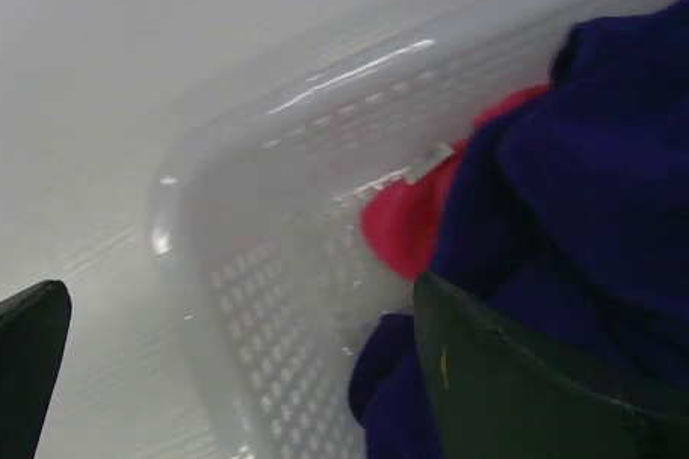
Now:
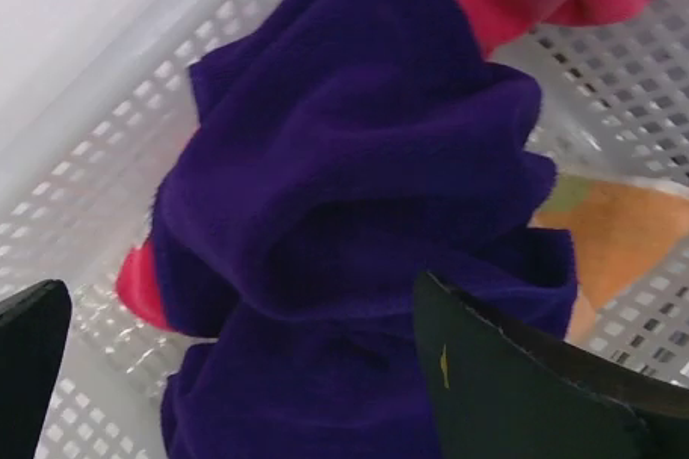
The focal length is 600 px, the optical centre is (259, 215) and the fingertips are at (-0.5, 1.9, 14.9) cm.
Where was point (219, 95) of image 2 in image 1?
[605, 61]
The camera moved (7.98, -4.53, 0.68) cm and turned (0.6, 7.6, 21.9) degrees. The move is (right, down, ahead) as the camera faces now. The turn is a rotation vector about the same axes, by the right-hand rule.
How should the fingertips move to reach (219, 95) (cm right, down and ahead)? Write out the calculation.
In image 1: (605, 61)
Lens distortion: small
Corrected for the turn = (605, 61) rotated by (-0.6, -7.6, -21.9) degrees = (433, -20)
Shift in x = 433 − 219 = 214 px
Pixels from centre = 433 − 259 = 174 px
Depth = (focal length × move right − pixels from centre × move ahead) ÷ shift = (600 × 7.98 − 174 × 0.68) ÷ 214 = (4788 − 118.32) ÷ 214 = 4669.68 ÷ 214 = 21.8 cm
Right of the camera = (x − centre x) × depth ÷ focal length = (219 − 259) × 21.8 ÷ 600 = -1.5 cm
Down from the camera = (y − centre y) × depth ÷ focal length = (95 − 215) × 21.8 ÷ 600 = -4.4 cm
Offset = (right, down, depth) − fingertips = (-1.5, -4.4, 21.8) − (-0.5, 1.9, 14.9) = (-1.0, -6.3, 6.9) cm
Would closing now pinch that exact spot? no
